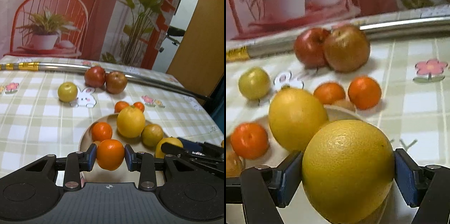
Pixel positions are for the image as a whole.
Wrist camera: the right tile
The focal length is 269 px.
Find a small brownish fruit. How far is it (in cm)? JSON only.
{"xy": [229, 164], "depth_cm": 23.1}
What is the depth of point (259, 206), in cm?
6.8
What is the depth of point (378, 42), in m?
0.429
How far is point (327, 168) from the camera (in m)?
0.118
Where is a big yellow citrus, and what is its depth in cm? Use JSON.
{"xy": [348, 171], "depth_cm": 11.7}
